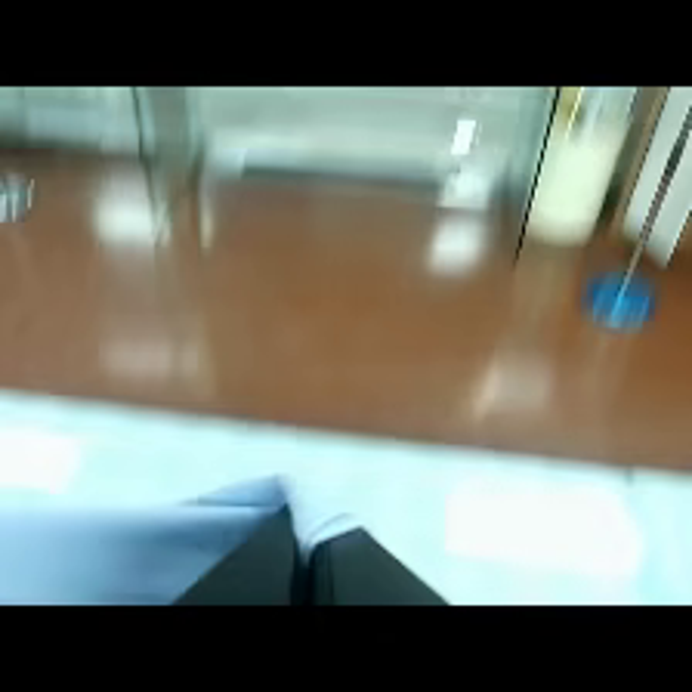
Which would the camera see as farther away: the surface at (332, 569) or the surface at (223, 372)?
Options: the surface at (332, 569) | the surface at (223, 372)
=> the surface at (223, 372)
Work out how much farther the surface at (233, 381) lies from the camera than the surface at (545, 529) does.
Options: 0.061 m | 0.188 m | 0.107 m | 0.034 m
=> 0.188 m
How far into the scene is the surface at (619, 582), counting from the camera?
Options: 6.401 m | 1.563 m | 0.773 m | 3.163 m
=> 0.773 m
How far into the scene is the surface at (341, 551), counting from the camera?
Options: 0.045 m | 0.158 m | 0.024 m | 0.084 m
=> 0.158 m
